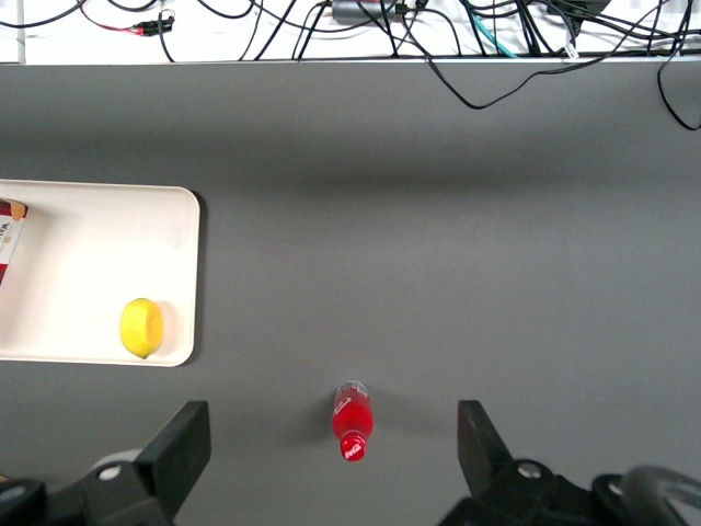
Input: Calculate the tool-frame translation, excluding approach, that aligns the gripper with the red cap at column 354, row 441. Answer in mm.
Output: Move 7 mm right and 172 mm down.
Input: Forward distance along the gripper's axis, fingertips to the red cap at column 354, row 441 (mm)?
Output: 273 mm more.
